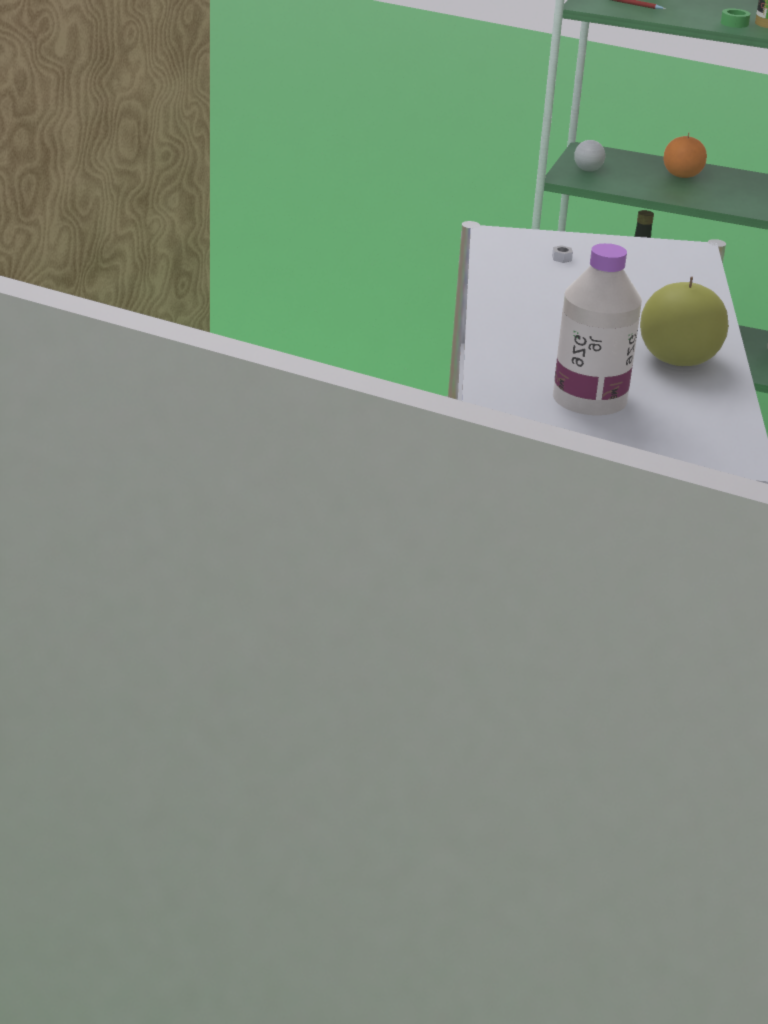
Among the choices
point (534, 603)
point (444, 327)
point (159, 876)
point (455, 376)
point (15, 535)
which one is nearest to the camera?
point (534, 603)

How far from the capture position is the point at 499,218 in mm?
4657

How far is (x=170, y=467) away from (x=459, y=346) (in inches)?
35.33

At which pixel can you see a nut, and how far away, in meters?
(562,254), 1.776 meters

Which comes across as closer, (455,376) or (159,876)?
(159,876)

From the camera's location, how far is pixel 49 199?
1.838 metres

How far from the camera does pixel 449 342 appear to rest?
157.51 inches

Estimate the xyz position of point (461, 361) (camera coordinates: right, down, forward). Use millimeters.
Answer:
(84, -163, 1880)

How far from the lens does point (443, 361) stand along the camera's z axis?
12.850ft

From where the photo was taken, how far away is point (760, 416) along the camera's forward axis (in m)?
1.518

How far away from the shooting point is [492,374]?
1559 mm

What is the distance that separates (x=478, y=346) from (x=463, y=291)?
0.960ft

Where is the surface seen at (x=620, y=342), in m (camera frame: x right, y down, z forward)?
(0.200, -0.144, 1.470)

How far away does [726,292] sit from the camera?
1740mm

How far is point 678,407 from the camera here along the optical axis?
1.524m

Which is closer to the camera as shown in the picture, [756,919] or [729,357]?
[756,919]

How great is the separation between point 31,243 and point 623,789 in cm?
105.6

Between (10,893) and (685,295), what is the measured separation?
30.41 inches
